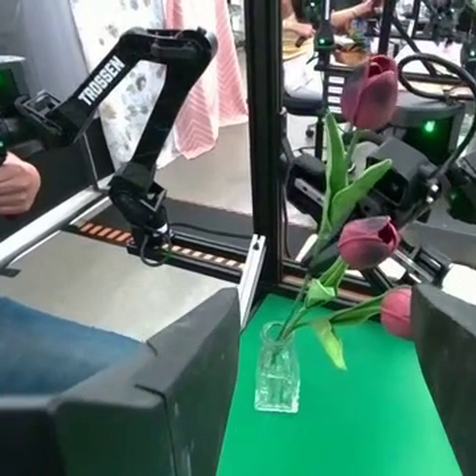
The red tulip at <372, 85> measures 31 millimeters across.
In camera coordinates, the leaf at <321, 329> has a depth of 370 millimeters.
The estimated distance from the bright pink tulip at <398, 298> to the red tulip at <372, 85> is 139 millimeters.
